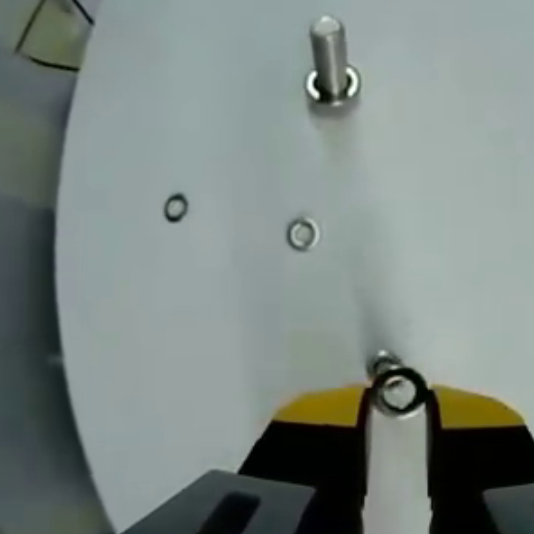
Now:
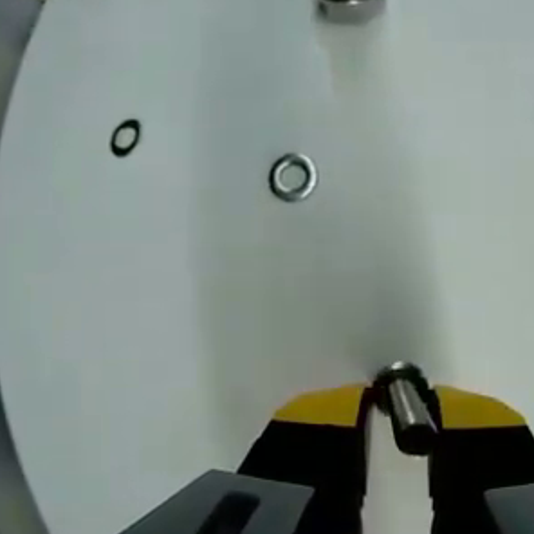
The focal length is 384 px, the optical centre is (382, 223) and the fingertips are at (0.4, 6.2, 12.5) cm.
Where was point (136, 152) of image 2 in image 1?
[185, 219]
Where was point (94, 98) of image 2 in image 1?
[139, 172]
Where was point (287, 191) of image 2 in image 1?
[300, 244]
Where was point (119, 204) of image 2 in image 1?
[176, 259]
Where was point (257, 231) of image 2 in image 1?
[280, 274]
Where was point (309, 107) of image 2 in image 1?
[307, 179]
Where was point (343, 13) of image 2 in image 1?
[329, 110]
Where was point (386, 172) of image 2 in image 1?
[368, 226]
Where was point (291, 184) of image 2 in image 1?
[302, 239]
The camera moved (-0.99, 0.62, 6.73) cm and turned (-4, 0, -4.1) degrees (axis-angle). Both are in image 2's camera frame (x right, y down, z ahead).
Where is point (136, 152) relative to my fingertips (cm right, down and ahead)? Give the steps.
Match in image 1: (185, 219)
Lens distortion: too large to triangulate
Depth by eye ≈ 14.5 cm
Right of the camera ≈ -11.1 cm
Down from the camera ≈ -3.2 cm
From the fingertips = (right, down, depth) - fingertips = (-11.1, -3.2, 14.5) - (0.4, 6.2, 12.5) = (-11.5, -9.4, 2.0) cm
If I closed now, would that point be between the fingertips? no
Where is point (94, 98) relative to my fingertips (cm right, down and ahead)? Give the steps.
Match in image 1: (139, 172)
Lens distortion: too large to triangulate
Depth by eye ≈ 15.1 cm
Right of the camera ≈ -15.1 cm
Down from the camera ≈ -6.6 cm
From the fingertips = (right, down, depth) - fingertips = (-15.1, -6.6, 15.1) - (0.4, 6.2, 12.5) = (-15.5, -12.8, 2.6) cm
If I closed now, would that point be between the fingertips? no
